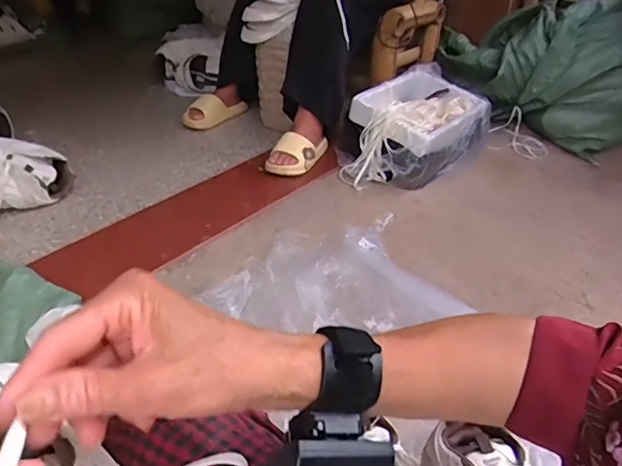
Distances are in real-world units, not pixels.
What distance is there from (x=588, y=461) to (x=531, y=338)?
7.6 cm

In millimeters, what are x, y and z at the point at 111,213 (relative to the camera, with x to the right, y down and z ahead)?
(-463, -46, 1185)

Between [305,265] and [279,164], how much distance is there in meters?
0.367

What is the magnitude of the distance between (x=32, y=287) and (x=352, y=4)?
40.33 inches

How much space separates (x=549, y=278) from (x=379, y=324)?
16.90 inches

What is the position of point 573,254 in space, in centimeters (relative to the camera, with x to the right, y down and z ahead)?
(62.7, 5.1, 120.2)

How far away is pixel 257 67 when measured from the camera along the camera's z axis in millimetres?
1440

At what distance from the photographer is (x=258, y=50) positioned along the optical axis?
4.638 ft

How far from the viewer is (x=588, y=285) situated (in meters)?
1.138

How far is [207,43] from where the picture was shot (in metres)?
1.796

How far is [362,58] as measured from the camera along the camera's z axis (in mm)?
1498

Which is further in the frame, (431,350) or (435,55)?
(435,55)

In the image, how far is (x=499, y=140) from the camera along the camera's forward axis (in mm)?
1556

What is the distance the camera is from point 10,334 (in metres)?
0.860

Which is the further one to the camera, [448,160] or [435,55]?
[435,55]

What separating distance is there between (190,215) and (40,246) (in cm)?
31.6

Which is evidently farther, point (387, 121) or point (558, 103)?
point (558, 103)

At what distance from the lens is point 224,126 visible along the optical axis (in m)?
1.537

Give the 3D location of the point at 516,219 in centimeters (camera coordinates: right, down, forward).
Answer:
(51.7, -3.4, 126.6)

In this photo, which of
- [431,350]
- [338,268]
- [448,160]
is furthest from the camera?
[448,160]

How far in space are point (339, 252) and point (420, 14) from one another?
2.978 ft

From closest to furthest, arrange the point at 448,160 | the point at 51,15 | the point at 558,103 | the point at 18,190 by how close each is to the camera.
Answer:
the point at 18,190
the point at 448,160
the point at 558,103
the point at 51,15

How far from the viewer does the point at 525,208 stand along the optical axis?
1.321m
